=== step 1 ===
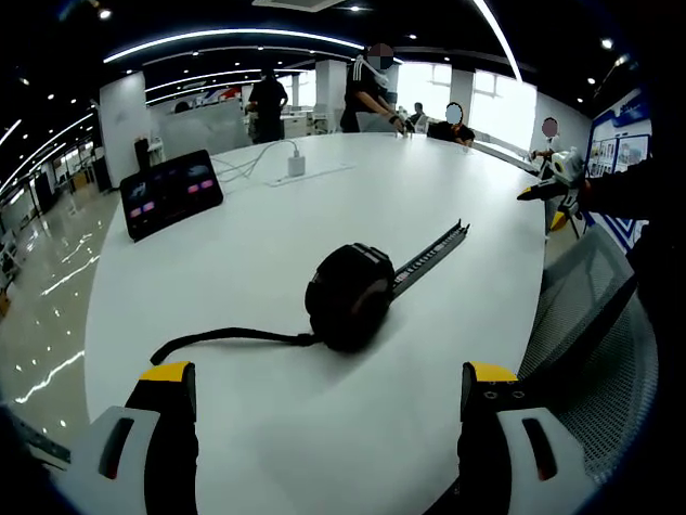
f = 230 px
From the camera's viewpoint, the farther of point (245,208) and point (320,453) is point (245,208).
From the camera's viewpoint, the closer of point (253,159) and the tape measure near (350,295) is the tape measure near (350,295).
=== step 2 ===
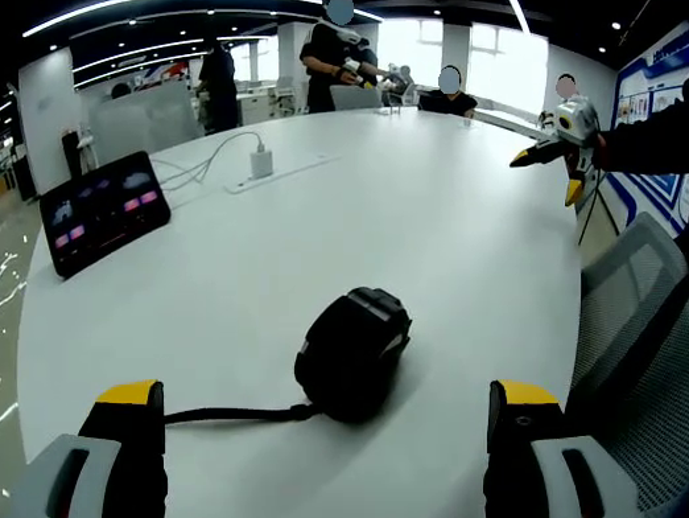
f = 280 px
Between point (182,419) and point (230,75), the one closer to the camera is point (182,419).
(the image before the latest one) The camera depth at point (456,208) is 0.504 metres.
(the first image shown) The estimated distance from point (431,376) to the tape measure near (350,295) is 0.124 metres.
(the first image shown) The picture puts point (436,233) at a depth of 0.396 metres.
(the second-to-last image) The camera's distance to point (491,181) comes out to 0.784 metres.
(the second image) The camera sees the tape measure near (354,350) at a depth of 0.153 metres.
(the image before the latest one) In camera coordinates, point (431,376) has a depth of 0.194 metres.
